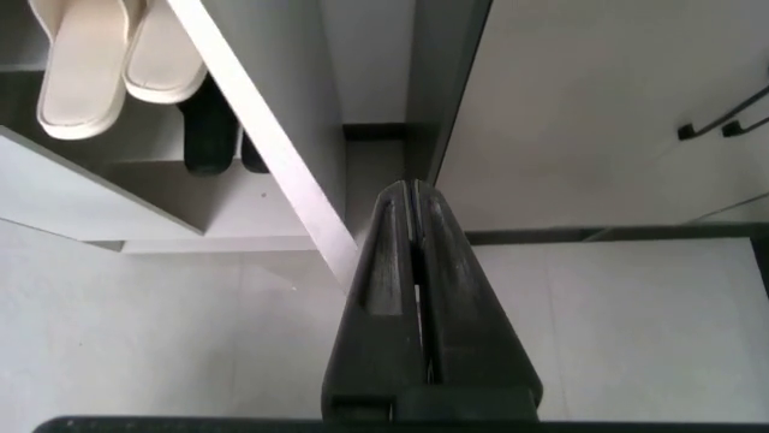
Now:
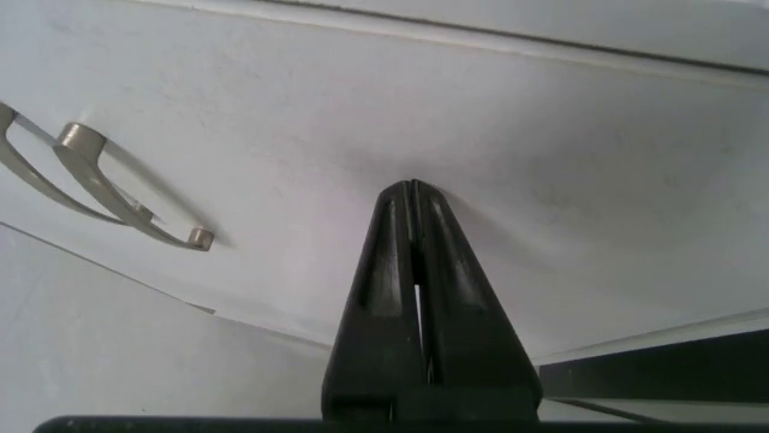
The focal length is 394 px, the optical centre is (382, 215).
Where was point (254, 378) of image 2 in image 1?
[171, 297]
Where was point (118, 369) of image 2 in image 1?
[45, 320]
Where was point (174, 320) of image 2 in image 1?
[87, 267]
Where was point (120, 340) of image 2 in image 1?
[40, 296]
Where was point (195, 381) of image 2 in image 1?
[119, 312]
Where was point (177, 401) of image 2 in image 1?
[107, 331]
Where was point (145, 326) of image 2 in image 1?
[61, 278]
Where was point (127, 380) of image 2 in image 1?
[57, 326]
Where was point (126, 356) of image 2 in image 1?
[50, 307]
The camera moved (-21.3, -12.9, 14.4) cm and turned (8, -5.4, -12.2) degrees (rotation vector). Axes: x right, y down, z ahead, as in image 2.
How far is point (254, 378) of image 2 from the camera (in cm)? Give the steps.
Same point in image 1: (171, 297)
Lens distortion: small
Corrected for the turn = (171, 297) rotated by (-8, 5.4, 12.2) degrees = (193, 308)
Parallax in y = 308 - 378 = -70 px
Pixels from centre = 308 - 215 = 93 px
Depth = (focal length * move down - pixels from centre * move ahead) / parallax = (394 * (-12.9) - 93 * 14.4) / (-70) = (-5082.6 - 1339.2) / (-70) = -6421.8 / (-70) = 91.7 cm
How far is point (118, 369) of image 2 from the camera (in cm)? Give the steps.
Same point in image 1: (45, 320)
Lens distortion: small
Corrected for the turn = (45, 320) rotated by (-8, 5.4, 12.2) degrees = (76, 302)
Parallax in y = 302 - 369 = -67 px
Pixels from centre = 302 - 215 = 87 px
Depth = (focal length * move down - pixels from centre * move ahead) / parallax = (394 * (-12.9) - 87 * 14.4) / (-67) = (-5082.6 - 1252.8) / (-67) = -6335.4 / (-67) = 94.6 cm
